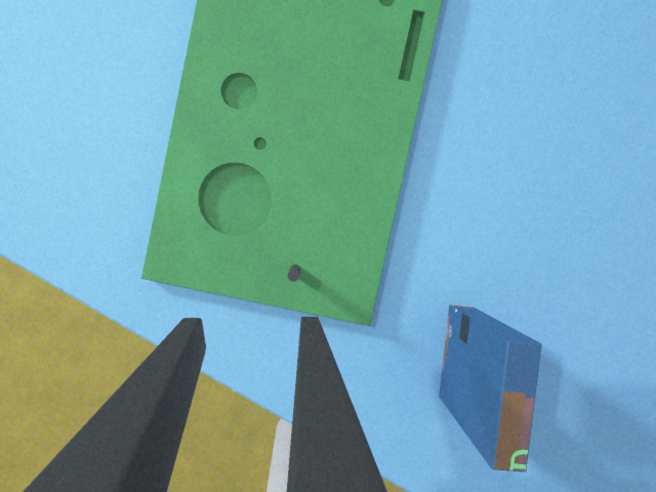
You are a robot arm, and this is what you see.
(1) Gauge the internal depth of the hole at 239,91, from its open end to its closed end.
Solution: About 6 millimetres.
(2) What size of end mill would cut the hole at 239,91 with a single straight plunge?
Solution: About 22 millimetres.
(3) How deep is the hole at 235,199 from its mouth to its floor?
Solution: About 6 millimetres.
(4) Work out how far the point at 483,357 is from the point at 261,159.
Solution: About 168 millimetres.
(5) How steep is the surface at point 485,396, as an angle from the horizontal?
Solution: About 90°.
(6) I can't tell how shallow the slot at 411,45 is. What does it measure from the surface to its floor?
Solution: About 8 millimetres.
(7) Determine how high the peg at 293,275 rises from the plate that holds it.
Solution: About 31 millimetres.
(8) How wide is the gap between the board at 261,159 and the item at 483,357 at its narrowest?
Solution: About 49 millimetres.
